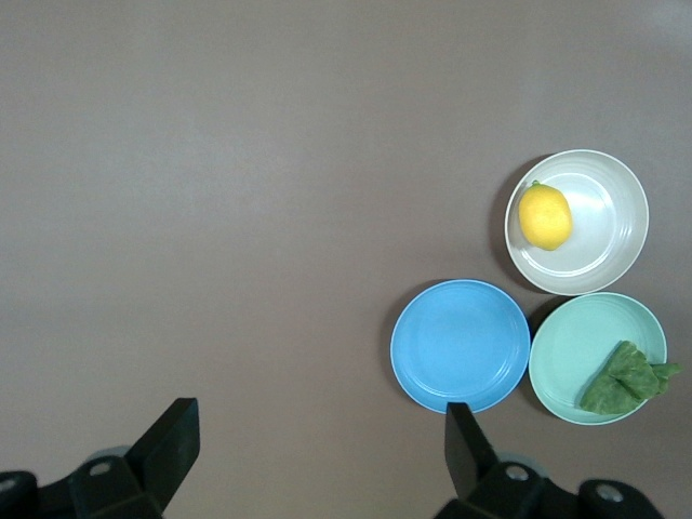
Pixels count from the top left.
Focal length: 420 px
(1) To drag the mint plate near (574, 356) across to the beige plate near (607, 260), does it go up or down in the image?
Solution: up
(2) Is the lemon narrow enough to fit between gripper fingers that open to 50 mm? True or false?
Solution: false
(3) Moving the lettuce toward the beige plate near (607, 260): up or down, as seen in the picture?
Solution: up
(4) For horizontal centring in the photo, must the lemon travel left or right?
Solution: left
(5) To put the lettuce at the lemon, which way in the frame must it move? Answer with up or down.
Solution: up
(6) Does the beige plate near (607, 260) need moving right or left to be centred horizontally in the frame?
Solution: left
